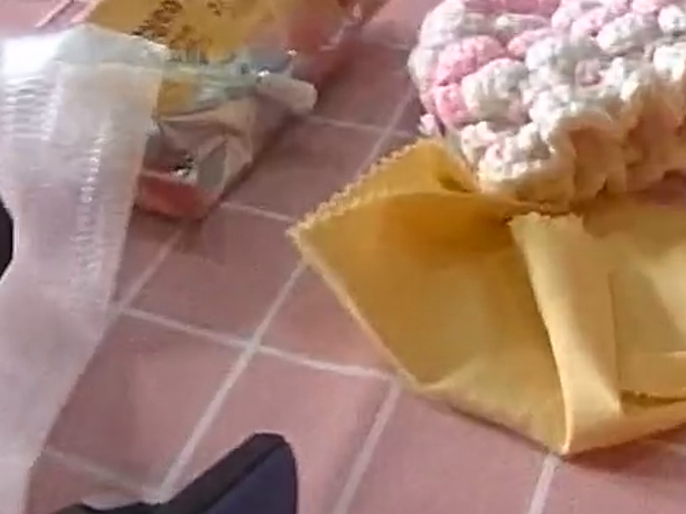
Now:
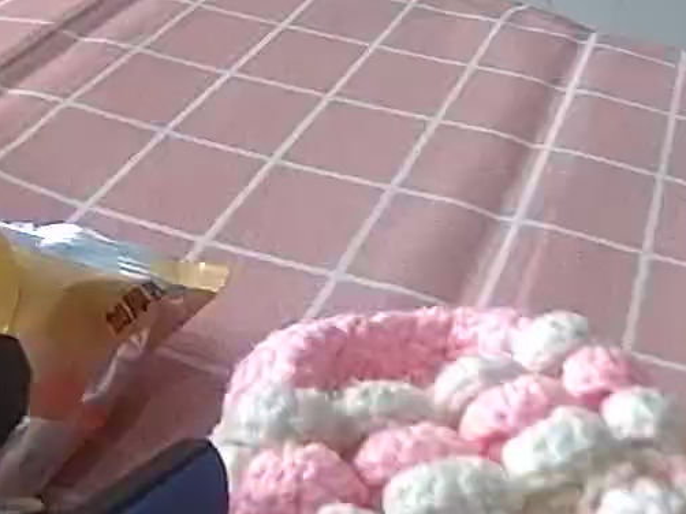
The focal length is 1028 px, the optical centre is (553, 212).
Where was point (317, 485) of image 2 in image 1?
[483, 62]
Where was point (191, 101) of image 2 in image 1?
out of view
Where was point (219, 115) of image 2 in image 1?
out of view
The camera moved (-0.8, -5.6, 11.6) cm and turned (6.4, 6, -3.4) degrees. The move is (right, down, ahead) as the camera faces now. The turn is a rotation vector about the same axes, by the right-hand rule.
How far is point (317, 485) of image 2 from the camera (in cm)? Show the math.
In image 1: (483, 62)
Lens distortion: too large to triangulate
Estimated depth: about 15.8 cm
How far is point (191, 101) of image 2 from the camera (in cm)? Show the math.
In image 1: out of view, so can't triangulate
Estimated depth: about 31.9 cm
